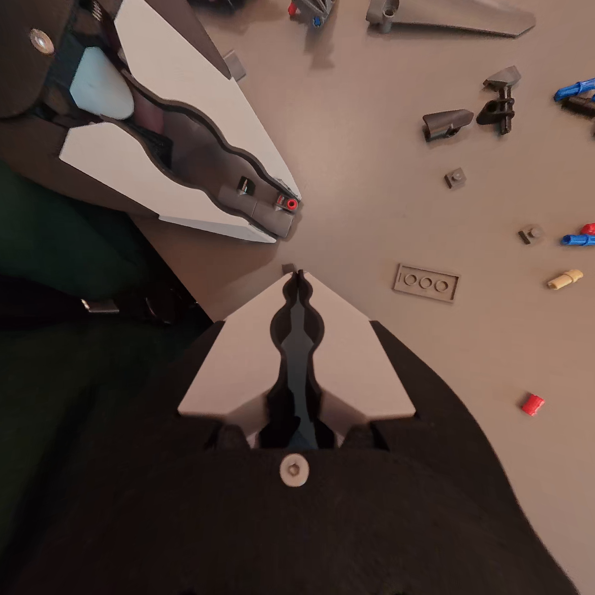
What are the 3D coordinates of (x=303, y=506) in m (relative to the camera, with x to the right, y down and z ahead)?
(0.001, 0.037, 0.045)

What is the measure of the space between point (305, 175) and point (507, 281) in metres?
0.129

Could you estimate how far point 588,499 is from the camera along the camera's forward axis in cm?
11.8

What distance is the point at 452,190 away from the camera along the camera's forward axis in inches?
5.48

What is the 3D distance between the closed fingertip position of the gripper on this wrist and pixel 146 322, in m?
0.105

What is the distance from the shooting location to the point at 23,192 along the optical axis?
4.97 inches

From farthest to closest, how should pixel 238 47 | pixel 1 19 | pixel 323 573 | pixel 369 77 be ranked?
pixel 238 47
pixel 369 77
pixel 1 19
pixel 323 573

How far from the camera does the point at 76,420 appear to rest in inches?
4.63

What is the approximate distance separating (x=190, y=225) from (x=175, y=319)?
7.1cm

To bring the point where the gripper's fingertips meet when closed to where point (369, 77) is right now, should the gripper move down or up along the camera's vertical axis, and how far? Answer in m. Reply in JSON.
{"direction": "up", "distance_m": 0.120}

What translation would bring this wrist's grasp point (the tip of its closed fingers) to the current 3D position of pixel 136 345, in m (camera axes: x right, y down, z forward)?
(-0.101, 0.045, 0.004)

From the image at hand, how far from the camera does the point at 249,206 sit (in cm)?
15.2

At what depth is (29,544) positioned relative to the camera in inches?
3.69

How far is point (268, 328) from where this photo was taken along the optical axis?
9.0 centimetres

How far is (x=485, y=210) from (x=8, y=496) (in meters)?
0.245

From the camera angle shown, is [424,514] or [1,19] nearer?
[424,514]

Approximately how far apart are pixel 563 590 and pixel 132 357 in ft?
0.593

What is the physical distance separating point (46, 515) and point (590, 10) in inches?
13.56

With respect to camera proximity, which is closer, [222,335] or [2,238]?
[222,335]

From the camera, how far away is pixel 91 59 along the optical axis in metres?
0.107

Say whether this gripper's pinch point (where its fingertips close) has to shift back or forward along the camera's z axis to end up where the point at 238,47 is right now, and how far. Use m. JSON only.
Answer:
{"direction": "forward", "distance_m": 0.021}

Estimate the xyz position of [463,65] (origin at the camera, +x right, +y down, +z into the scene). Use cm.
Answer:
(9.4, -13.1, 14.1)

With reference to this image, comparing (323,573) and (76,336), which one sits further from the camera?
(76,336)

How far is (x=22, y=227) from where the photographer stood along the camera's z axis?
12.1 centimetres

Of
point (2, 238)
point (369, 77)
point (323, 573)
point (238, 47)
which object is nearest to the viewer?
point (323, 573)

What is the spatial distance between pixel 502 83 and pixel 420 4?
6.3 cm

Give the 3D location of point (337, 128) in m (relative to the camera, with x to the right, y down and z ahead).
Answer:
(0.025, -0.105, 0.156)
